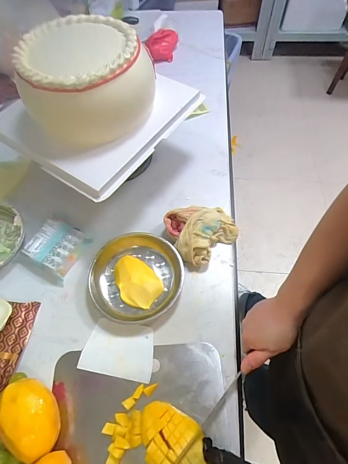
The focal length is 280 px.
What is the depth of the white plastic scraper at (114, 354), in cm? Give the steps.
Endpoints: (81, 351), (152, 367)
Real size ≈ 13.4 cm
Size in the image = √((152 − 81)² + (367 − 351)²) = 73 px
Distance from the camera = focal length × real size ÷ size in the image = 280 × 13.4 ÷ 73 = 51.4 cm
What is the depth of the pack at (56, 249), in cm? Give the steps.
Endpoints: (73, 226), (42, 266)
Real size ≈ 11.0 cm
Size in the image = √((73 − 42)² + (266 − 226)²) = 51 px
Distance from the camera = focal length × real size ÷ size in the image = 280 × 11.0 ÷ 51 = 60.4 cm
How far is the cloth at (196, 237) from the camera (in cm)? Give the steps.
Endpoints: (174, 209), (207, 264)
Real size ≈ 13.8 cm
Size in the image = √((207 − 174)² + (264 − 209)²) = 64 px
Distance from the camera = focal length × real size ÷ size in the image = 280 × 13.8 ÷ 64 = 60.4 cm
